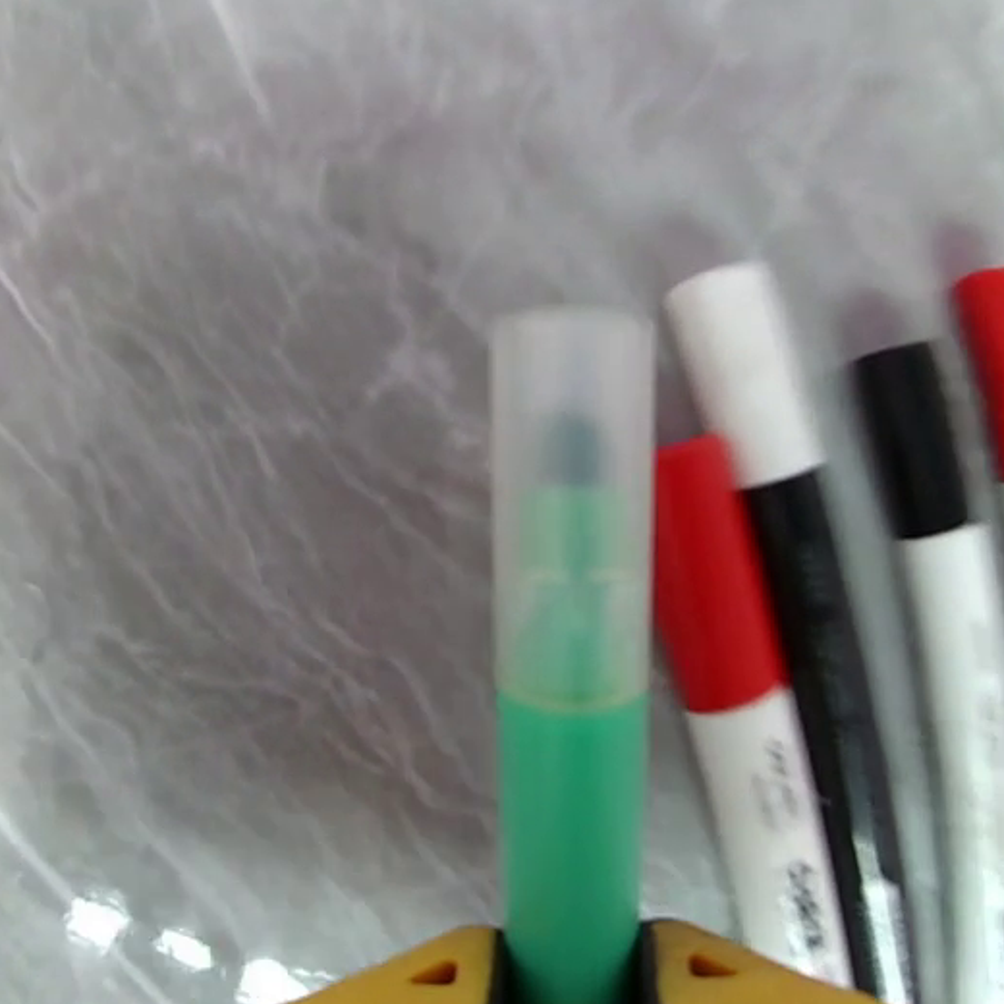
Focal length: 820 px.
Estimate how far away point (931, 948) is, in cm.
14.0
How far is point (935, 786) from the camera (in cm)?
13.7
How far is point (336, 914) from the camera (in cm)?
11.5
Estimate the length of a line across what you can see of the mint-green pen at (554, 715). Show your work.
True span ≈ 1.4 cm
Endpoints: (499, 715), (645, 715)
Apparent span = 645 - 499 = 146 px
